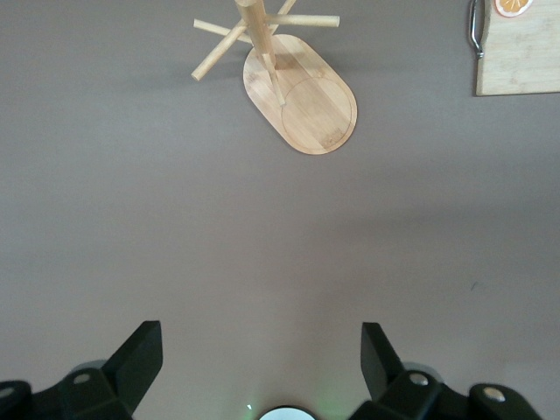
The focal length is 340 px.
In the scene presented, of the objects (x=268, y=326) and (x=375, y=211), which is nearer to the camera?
(x=375, y=211)

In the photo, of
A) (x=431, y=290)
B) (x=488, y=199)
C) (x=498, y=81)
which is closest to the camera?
(x=498, y=81)

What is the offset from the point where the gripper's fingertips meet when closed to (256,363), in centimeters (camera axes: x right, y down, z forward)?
(-4.3, 24.7, 53.4)

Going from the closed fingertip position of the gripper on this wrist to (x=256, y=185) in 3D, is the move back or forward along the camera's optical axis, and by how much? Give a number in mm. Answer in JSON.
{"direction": "forward", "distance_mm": 454}

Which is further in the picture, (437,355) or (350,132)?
(437,355)

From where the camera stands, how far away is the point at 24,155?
61.6 cm

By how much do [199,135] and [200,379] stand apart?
501 mm

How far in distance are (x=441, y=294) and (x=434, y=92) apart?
37.6 cm

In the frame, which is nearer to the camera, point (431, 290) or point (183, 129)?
point (183, 129)

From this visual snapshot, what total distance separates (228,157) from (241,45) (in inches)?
7.49

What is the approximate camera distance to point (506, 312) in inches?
26.02

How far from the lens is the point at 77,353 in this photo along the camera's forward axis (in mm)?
705

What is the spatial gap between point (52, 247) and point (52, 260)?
0.028m

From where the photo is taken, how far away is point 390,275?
0.650 metres

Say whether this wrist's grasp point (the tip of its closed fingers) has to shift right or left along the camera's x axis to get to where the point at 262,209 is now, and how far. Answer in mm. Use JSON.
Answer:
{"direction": "left", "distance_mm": 28}

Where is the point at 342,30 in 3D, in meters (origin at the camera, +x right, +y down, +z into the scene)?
(0.099, -0.305, 0.559)

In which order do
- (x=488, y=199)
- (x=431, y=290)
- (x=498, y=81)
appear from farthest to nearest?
(x=431, y=290) → (x=488, y=199) → (x=498, y=81)

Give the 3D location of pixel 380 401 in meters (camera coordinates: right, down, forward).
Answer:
(0.026, 0.051, 0.091)

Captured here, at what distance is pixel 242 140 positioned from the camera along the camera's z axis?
1.974 feet

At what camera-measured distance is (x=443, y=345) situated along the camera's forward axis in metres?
0.680

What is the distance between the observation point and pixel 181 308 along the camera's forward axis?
676 millimetres

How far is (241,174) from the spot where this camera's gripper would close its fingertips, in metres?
0.474

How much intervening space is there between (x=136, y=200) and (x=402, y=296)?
0.539 metres

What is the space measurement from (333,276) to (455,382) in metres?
0.349

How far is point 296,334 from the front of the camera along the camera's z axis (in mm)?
682

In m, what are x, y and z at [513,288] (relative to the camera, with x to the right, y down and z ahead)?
(0.445, 0.144, 0.649)

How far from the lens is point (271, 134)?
59.8cm
